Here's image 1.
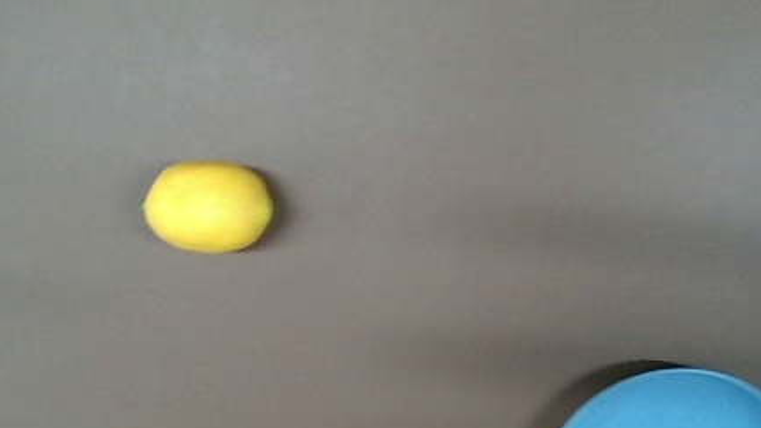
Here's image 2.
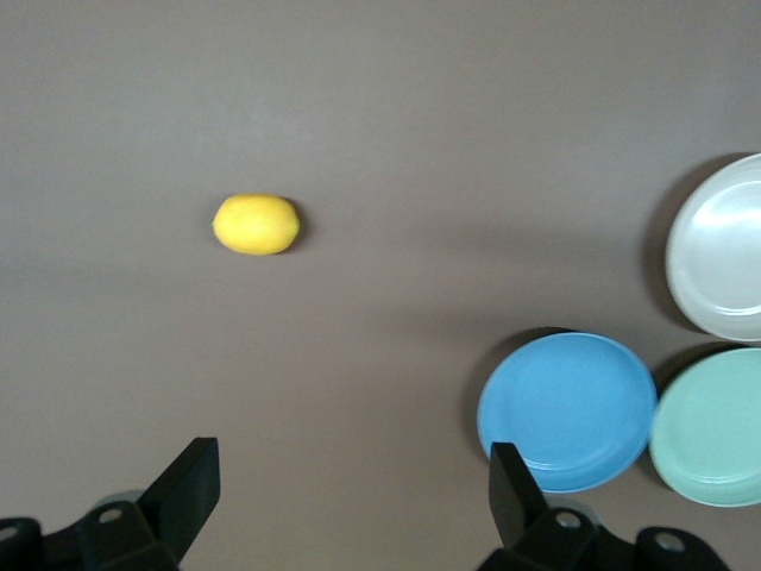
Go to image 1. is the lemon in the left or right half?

left

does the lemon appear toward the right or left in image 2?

left

